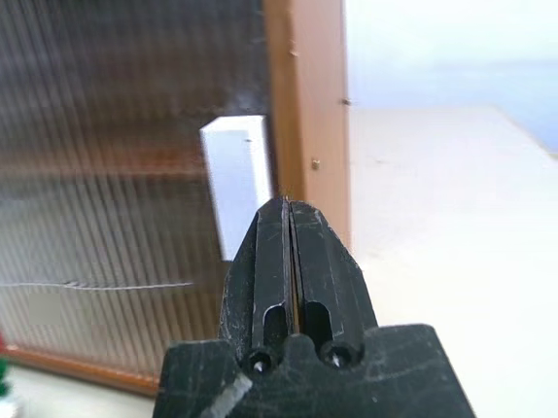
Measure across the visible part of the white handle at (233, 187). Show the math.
Real span ≈ 2.2 cm
Edge pixels: (210, 190), (272, 184)
Span in pixels = √((272 − 210)² + (190 − 184)²) = 62 px
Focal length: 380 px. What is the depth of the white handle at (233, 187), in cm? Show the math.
Distance = focal length × real span / span in pixels = 380 × 2.2 / 62 = 13.5 cm
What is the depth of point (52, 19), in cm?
16.4
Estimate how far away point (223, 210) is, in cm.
13.7
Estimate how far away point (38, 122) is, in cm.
18.6
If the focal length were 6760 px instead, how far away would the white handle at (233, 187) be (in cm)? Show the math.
Distance = focal length × real span / span in pixels = 6760 × 2.2 / 62 = 239.9 cm
